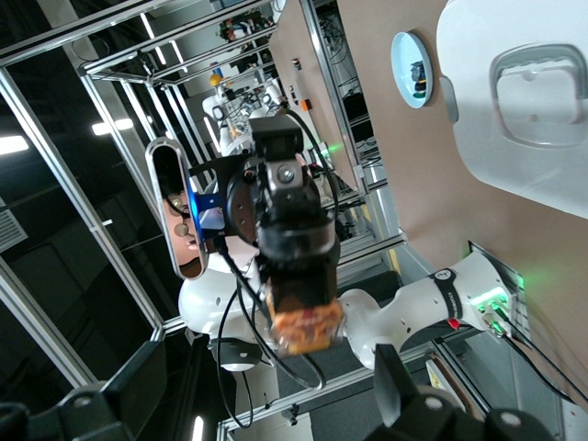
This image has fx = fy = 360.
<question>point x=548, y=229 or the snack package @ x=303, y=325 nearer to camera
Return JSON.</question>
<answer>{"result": "snack package @ x=303, y=325"}</answer>
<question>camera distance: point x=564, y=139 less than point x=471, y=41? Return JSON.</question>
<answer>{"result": true}</answer>
